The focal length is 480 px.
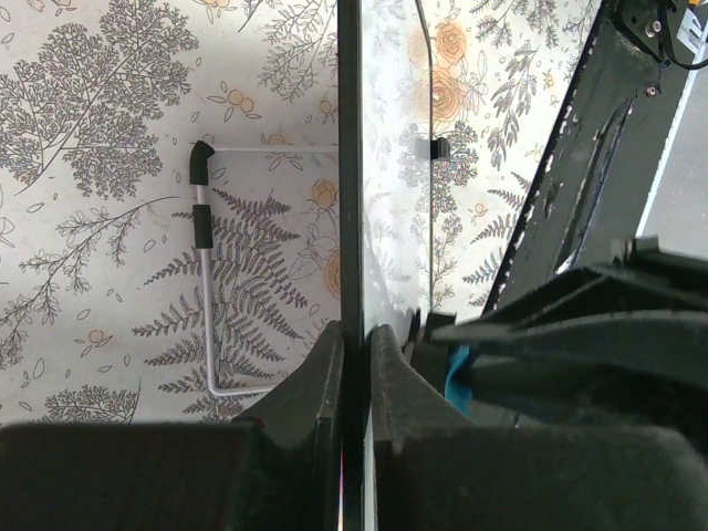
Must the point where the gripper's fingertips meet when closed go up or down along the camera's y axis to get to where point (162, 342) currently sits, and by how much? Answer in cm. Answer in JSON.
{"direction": "down", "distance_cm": 2.4}

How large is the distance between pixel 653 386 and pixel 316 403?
0.141 m

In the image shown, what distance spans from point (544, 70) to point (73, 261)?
36.9 centimetres

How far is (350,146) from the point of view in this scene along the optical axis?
4.54 inches

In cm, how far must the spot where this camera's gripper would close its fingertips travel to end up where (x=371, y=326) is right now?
1.7

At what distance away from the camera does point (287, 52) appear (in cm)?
30.5

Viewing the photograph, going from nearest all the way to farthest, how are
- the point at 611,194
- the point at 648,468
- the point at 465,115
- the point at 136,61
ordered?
the point at 648,468, the point at 136,61, the point at 465,115, the point at 611,194

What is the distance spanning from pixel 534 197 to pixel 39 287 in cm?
34.8

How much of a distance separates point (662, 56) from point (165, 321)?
47.5cm

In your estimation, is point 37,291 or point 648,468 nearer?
point 648,468

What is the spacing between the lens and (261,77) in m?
0.299

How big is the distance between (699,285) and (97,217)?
0.287 meters

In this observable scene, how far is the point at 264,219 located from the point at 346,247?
19.1 cm

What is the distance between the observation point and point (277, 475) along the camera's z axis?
0.138ft

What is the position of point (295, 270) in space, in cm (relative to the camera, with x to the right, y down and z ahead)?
(-3.7, 0.3, 31.1)

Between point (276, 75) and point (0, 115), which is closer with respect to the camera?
point (0, 115)

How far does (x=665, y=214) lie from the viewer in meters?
0.442

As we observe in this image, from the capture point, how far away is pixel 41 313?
0.260 m

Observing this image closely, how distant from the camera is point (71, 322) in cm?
26.5

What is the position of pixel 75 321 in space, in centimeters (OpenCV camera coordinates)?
(-15.4, 3.1, 26.6)

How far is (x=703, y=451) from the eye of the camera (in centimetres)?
13.9

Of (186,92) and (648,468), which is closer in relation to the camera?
(648,468)

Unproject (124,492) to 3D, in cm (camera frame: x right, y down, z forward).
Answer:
(-1.5, 1.5, 3.1)

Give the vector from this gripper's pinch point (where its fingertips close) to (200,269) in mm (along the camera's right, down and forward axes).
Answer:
(-94, -19, 140)

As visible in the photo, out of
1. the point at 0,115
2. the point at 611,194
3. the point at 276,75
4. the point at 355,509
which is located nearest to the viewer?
the point at 355,509

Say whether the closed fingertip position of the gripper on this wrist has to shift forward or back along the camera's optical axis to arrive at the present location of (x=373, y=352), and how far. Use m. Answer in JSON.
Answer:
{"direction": "back", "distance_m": 0.032}

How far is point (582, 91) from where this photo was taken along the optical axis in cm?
39.9
